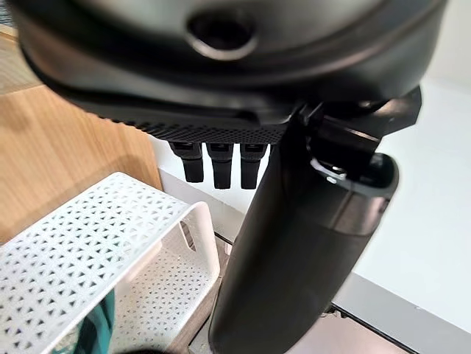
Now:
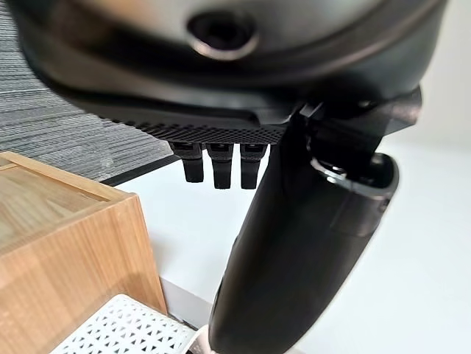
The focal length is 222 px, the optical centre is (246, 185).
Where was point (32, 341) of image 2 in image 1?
[34, 195]
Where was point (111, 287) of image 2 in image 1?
[111, 163]
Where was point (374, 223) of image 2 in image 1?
on the gripper
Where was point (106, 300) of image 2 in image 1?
[107, 174]
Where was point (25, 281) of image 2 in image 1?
[22, 132]
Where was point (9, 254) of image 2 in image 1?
[3, 97]
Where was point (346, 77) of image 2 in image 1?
on the gripper
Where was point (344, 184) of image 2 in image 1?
on the gripper
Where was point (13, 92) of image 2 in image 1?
out of view
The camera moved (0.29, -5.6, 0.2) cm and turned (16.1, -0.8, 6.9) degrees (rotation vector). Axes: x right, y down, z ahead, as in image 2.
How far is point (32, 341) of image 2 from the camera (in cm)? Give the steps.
In image 1: (34, 195)
Lens distortion: too large to triangulate
Depth ≈ 21.9 cm
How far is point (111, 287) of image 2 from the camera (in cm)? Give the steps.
In image 1: (111, 163)
Lens distortion: small
Corrected for the turn = (111, 163) rotated by (-16.1, 0.8, -6.9) degrees = (114, 242)
Parallax in y = 242 - 287 = -45 px
Pixels from centre = 242 - 185 = 57 px
Depth = (focal length * move down - pixels from centre * move ahead) / parallax = (222 * (-5.6) - 57 * 0.2) / (-45) = (-1243.2 - 11.4) / (-45) = -1254.6 / (-45) = 27.9 cm
